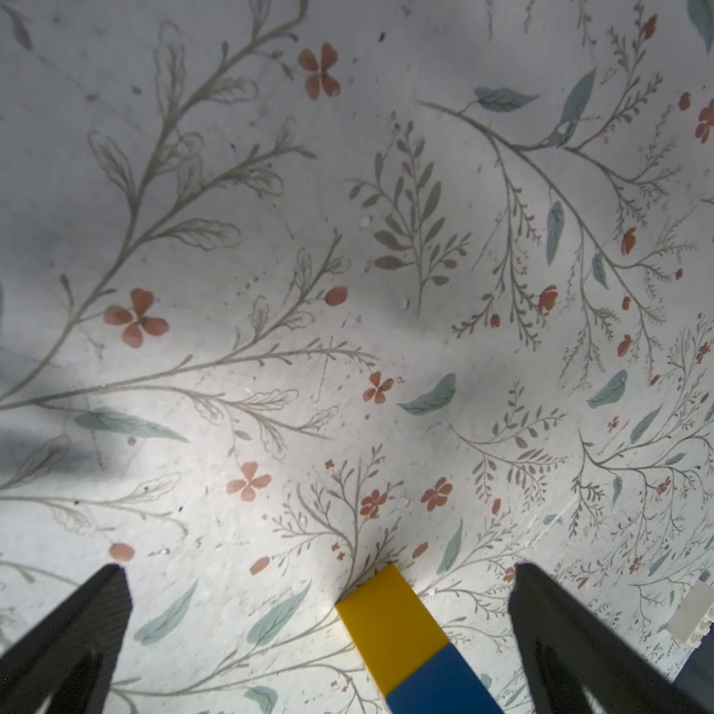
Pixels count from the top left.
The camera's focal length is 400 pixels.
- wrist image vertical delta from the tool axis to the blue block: 7.2cm down
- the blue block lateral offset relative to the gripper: 4.6cm right
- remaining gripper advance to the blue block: 1.3cm
